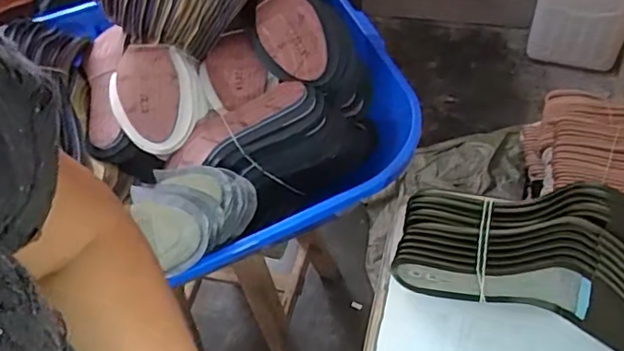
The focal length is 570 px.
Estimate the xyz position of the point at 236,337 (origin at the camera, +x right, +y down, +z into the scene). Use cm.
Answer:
(-18.1, 39.3, 136.3)

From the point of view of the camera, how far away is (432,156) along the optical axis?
1619 millimetres

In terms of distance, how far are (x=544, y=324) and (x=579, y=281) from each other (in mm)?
61

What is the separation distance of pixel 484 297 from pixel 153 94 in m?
0.47

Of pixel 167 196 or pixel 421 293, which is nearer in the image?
pixel 421 293

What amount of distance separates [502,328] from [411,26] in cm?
164.9

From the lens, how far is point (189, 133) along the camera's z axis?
0.75 metres

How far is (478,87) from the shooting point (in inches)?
67.57

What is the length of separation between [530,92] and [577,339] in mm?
1311

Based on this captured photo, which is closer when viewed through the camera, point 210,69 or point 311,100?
point 311,100

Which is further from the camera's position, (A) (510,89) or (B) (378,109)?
(A) (510,89)

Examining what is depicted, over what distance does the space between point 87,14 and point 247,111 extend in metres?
0.37

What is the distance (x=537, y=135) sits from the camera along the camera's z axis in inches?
53.41

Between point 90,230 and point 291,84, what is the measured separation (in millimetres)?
440

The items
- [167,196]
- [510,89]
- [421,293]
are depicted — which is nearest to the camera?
[421,293]

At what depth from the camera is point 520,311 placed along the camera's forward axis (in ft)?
1.75

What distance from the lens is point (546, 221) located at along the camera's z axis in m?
0.53

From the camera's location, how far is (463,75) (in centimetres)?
173.1

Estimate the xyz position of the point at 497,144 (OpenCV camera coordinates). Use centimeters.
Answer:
(52.1, -8.7, 159.3)

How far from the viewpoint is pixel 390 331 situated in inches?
21.62

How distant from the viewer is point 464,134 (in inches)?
64.47

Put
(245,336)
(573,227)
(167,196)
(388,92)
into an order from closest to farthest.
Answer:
(573,227) < (167,196) < (388,92) < (245,336)

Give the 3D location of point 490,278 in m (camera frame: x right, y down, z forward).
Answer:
(0.165, 0.095, 0.515)
